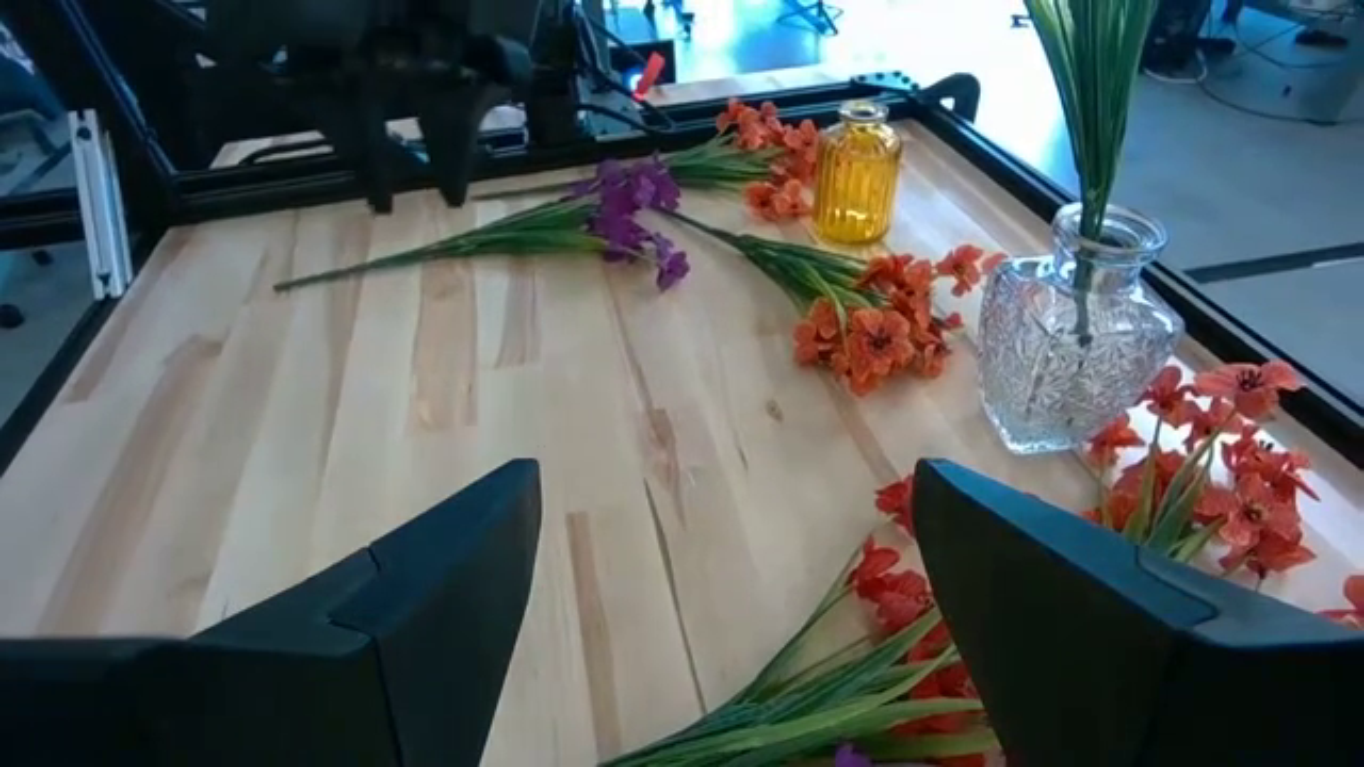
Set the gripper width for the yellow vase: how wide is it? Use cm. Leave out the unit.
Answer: 5.6
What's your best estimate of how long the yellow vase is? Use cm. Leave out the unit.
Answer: 10.1
